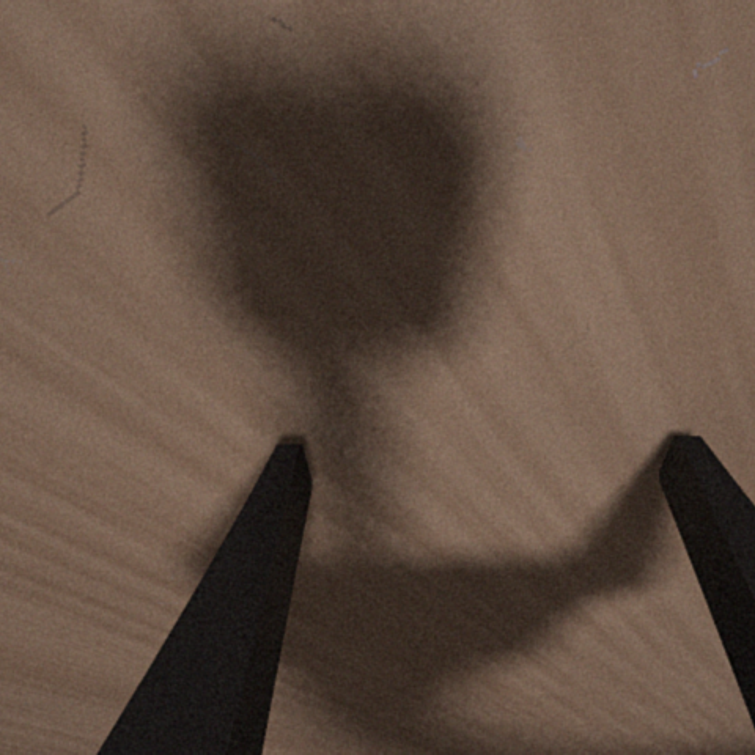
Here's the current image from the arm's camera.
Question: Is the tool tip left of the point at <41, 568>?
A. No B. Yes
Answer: A.

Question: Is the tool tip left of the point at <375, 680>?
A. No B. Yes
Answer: A.

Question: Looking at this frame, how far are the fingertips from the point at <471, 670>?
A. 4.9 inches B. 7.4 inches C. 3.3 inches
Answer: A.

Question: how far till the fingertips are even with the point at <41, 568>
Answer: 0.3 inches

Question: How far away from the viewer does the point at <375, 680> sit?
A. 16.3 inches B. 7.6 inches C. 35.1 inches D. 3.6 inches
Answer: B.

